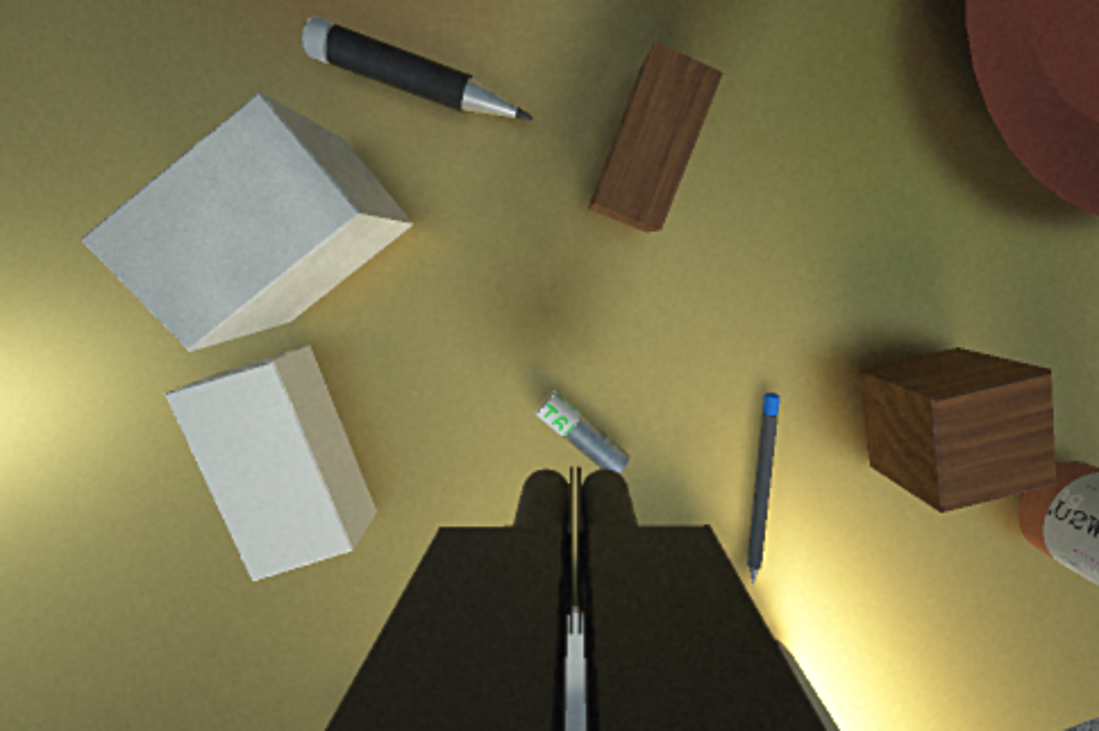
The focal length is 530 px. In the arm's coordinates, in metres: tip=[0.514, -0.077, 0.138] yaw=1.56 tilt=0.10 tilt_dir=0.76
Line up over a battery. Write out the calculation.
Battery: at (582, 432)
Where the gripper would land: (558, 388)
Error right in the picture ~ 0.011 m
Error up in the picture ~ -0.018 m
Picture right, in the arm's axes = (cos(yaw), sin(yaw)) = (cos(1.56), sin(1.56)) = (0.011, 1.000)
Picture up, in the arm's axes = (-sin(yaw), cos(yaw)) = (-1.000, 0.011)
Move = error right * picture right + error up * picture up = 0.011 * (0.011, 1.000) + (-0.018) * (-1.000, 0.011) = (0.018, 0.011) m
Target = tip + move = (0.514, -0.077) + (0.018, 0.011) = (0.532, -0.066) m
Distance to move = sqrt(0.018**2 + 0.011**2) = 0.021 m
Lined up before moving (within 0.02 m)? 0.021 >= 0.02, so no
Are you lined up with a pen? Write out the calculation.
Pen: at (764, 482)
Where the gripper would land: (558, 388)
Error right in the picture ~ 0.105 m
Error up in the picture ~ -0.050 m
Picture right, in the arm's axes = (cos(yaw), sin(yaw)) = (cos(1.56), sin(1.56)) = (0.011, 1.000)
Picture up, in the arm's axes = (-sin(yaw), cos(yaw)) = (-1.000, 0.011)
Move = error right * picture right + error up * picture up = 0.105 * (0.011, 1.000) + (-0.050) * (-1.000, 0.011) = (0.051, 0.104) m
Target = tip + move = (0.514, -0.077) + (0.051, 0.104) = (0.565, 0.027) m
Distance to move = sqrt(0.051**2 + 0.104**2) = 0.116 m
Lined up (within 0.02 m)? 0.116 >= 0.02, so no
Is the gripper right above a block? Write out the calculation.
Block: at (655, 139)
Where the gripper would land: (558, 388)
Error right in the picture ~ 0.039 m
Error up in the picture ~ 0.110 m
Picture right, in the arm's axes = (cos(yaw), sin(yaw)) = (cos(1.56), sin(1.56)) = (0.011, 1.000)
Picture up, in the arm's axes = (-sin(yaw), cos(yaw)) = (-1.000, 0.011)
Move = error right * picture right + error up * picture up = 0.039 * (0.011, 1.000) + 0.110 * (-1.000, 0.011) = (-0.110, 0.040) m
Target = tip + move = (0.514, -0.077) + (-0.110, 0.040) = (0.404, -0.037) m
Distance to move = sqrt((-0.110)**2 + 0.040**2) = 0.117 m
Lined up (within 0.02 m)? 0.117 >= 0.02, so no
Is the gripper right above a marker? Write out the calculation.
Marker: at (403, 69)
Where the gripper would land: (558, 388)
Error right in the picture ~ -0.061 m
Error up in the picture ~ 0.138 m
Picture right, in the arm's axes = (cos(yaw), sin(yaw)) = (cos(1.56), sin(1.56)) = (0.011, 1.000)
Picture up, in the arm's axes = (-sin(yaw), cos(yaw)) = (-1.000, 0.011)
Move = error right * picture right + error up * picture up = -0.061 * (0.011, 1.000) + 0.138 * (-1.000, 0.011) = (-0.139, -0.059) m
Target = tip + move = (0.514, -0.077) + (-0.139, -0.059) = (0.375, -0.136) m
Distance to move = sqrt((-0.139)**2 + (-0.059)**2) = 0.151 m
Lined up (within 0.02 m)? 0.151 >= 0.02, so no
